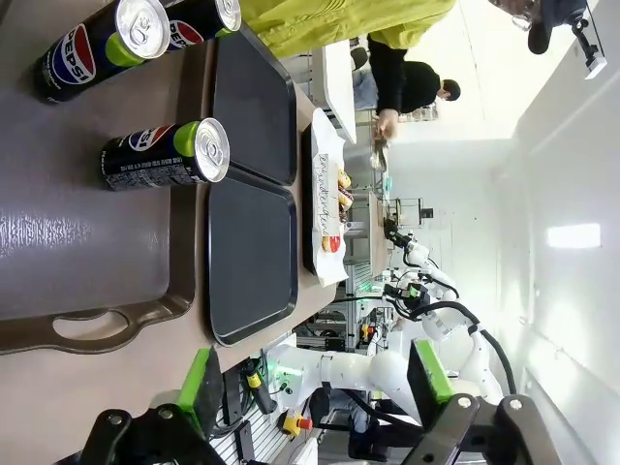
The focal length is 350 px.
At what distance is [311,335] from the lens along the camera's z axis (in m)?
2.760

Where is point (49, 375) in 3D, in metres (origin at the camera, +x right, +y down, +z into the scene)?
(-0.216, 0.115, 0.218)

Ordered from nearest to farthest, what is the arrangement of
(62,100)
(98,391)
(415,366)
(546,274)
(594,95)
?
(415,366)
(62,100)
(98,391)
(594,95)
(546,274)

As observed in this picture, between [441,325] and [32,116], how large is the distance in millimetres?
1167

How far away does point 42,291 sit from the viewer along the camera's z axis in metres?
0.223

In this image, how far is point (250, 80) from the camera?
1.918ft

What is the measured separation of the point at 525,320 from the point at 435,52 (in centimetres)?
376.7

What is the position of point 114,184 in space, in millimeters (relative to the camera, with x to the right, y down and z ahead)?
(-179, -48, 287)

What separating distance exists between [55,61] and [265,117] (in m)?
0.484

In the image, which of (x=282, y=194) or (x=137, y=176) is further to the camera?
(x=282, y=194)

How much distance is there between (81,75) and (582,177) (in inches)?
121.30

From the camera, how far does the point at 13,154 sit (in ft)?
0.639

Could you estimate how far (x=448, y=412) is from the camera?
97mm

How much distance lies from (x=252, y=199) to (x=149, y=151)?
341 mm

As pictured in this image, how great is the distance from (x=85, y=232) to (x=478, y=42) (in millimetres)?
5272

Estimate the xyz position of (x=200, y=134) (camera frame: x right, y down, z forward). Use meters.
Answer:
(-0.082, -0.077, 0.246)

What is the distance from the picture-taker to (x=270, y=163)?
2.188ft

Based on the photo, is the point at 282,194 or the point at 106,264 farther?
the point at 282,194

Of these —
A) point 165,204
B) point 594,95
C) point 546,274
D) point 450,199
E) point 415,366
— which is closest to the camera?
point 415,366

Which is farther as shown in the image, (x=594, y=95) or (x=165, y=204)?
(x=594, y=95)

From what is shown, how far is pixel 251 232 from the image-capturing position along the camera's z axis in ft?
1.920

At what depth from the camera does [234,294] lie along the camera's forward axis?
1.722 ft

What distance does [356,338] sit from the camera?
2.568 m
